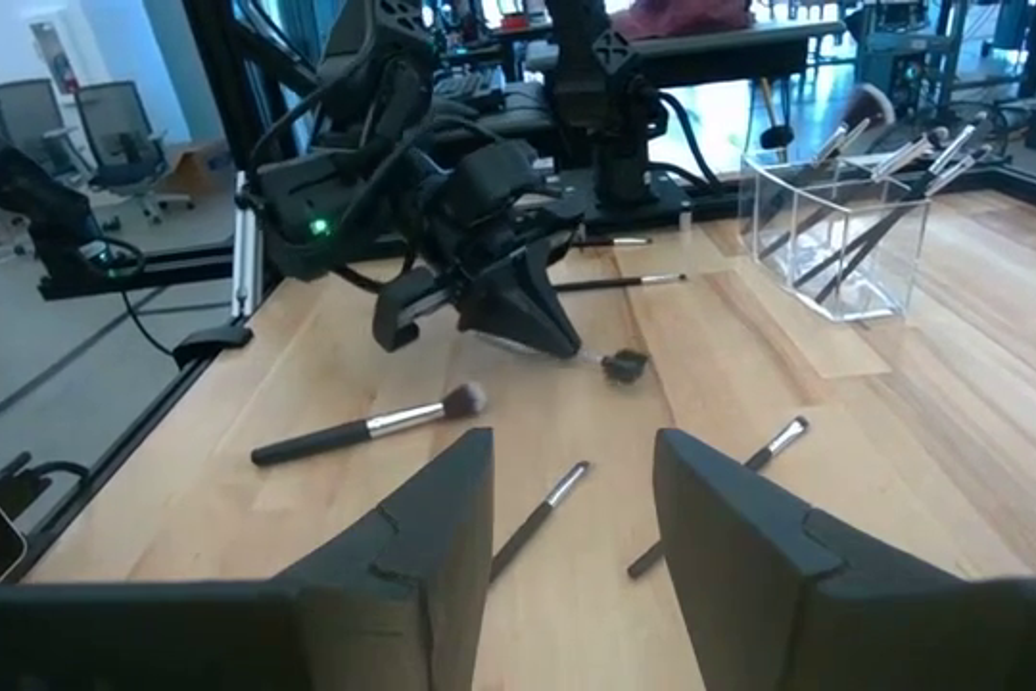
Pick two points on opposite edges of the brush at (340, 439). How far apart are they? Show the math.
Real size ≈ 13.7 cm
Endpoints: (258, 465), (485, 395)
Apparent size = sqrt((485 - 258)^2 + (465 - 395)^2) = 238 px
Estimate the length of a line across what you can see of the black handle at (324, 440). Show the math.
Real size ≈ 6.6 cm
Endpoints: (254, 460), (367, 429)
Apparent size = sqrt((367 - 254)^2 + (460 - 429)^2) = 117 px
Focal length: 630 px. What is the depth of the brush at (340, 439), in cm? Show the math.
Distance = focal length * real size / apparent size = 630 * 13.7 / 238 = 36.3 cm
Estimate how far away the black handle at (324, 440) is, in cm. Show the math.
Distance = focal length * real size / apparent size = 630 * 6.6 / 117 = 35.5 cm
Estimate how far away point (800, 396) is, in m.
0.355
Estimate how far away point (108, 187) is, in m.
3.850
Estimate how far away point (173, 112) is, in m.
4.513
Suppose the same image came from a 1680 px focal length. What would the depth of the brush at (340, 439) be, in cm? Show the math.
Distance = focal length * real size / apparent size = 1680 * 13.7 / 238 = 96.7 cm
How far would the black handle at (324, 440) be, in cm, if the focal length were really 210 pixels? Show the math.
Distance = focal length * real size / apparent size = 210 * 6.6 / 117 = 11.8 cm
